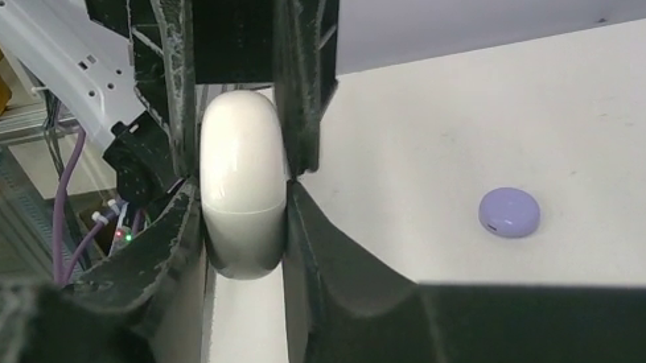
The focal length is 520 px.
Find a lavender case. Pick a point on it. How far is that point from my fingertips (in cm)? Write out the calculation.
Where the fingertips would meet: pixel (246, 191), depth ≈ 14.9 cm
Lavender case: pixel (510, 211), depth ≈ 44.7 cm
Forward = object depth - fingertip depth = 44.7 - 14.9 = 29.8 cm
Right of the fingertips ≈ 22.8 cm
Down from the fingertips ≈ 5.4 cm
Straight-line distance = √(forward² + right² + down²) = √(29.8² + 22.8² + 5.4²) = 37.9 cm
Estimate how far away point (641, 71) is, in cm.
57.1
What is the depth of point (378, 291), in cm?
7.2
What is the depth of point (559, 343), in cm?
3.2
